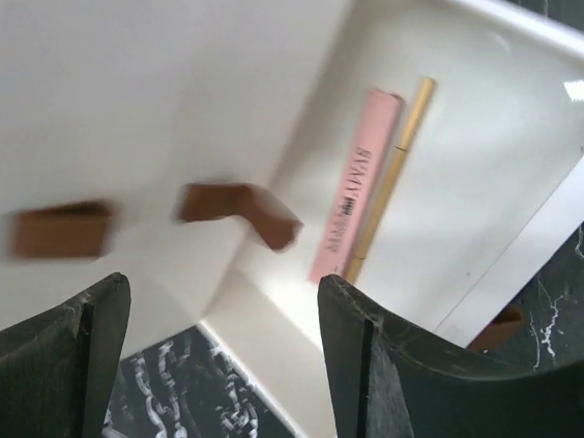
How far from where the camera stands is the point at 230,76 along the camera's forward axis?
18.2 cm

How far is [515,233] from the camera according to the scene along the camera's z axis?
0.256 meters

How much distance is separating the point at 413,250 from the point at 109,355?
0.212 meters

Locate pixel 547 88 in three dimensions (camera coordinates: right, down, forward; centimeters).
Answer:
(12.5, -6.4, 23.6)

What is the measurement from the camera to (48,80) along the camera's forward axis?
124 mm

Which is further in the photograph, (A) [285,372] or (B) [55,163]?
(A) [285,372]

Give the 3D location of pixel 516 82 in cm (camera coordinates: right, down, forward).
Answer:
(11.4, -7.0, 24.3)

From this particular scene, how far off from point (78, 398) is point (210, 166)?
0.127 metres

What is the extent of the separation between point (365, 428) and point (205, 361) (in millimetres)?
361

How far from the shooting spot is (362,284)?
315 mm

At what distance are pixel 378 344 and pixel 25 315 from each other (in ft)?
0.485

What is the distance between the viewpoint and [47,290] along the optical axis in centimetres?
17.0

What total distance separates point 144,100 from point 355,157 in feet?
0.536

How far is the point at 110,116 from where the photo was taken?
0.148 m

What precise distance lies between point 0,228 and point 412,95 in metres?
0.227

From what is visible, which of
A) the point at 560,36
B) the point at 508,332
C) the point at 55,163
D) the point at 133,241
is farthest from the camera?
the point at 508,332

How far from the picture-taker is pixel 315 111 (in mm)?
314

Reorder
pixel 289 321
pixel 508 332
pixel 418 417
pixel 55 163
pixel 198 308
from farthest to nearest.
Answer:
pixel 289 321 → pixel 198 308 → pixel 508 332 → pixel 55 163 → pixel 418 417

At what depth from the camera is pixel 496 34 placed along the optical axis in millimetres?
245

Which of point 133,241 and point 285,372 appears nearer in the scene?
point 133,241

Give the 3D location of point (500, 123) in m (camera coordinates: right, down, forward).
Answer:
(0.109, -0.050, 0.250)

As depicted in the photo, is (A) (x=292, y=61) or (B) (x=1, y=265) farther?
(A) (x=292, y=61)

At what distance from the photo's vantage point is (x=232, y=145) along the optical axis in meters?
0.209
